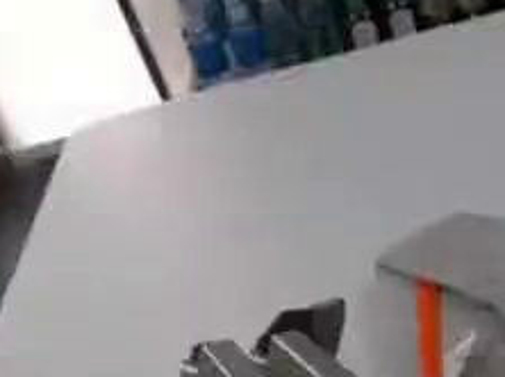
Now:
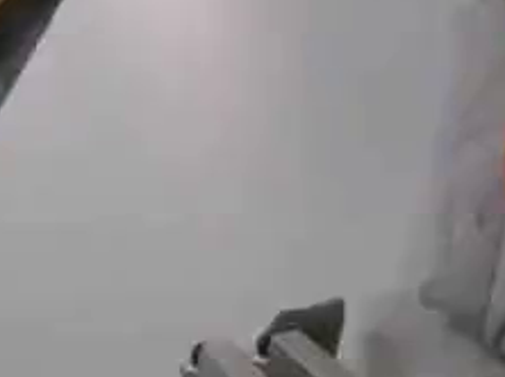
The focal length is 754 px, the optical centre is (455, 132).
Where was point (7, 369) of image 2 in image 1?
out of view
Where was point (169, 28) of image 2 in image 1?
[99, 342]
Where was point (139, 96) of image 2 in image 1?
out of view
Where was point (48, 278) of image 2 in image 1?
out of view
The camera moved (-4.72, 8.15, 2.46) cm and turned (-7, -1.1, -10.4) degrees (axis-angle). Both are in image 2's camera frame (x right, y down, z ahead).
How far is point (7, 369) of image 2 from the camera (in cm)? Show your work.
Match in image 1: out of view, so can't triangulate
Depth ≈ 23.4 cm
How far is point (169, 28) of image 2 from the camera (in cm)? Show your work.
Match in image 1: (99, 342)
Lens distortion: small
Corrected for the turn = (99, 342) rotated by (7, 1.1, 10.4) degrees = (101, 181)
Disparity in y = 181 - 28 = 153 px
Pixels from centre = 181 - 132 = 49 px
Depth = (focal length × move down - pixels from centre × move ahead) / disparity = (754 × 8.15 - 49 × 2.46) / 153 = (6145.1 - 120.54) / 153 = 6024.56 / 153 = 39.4 cm
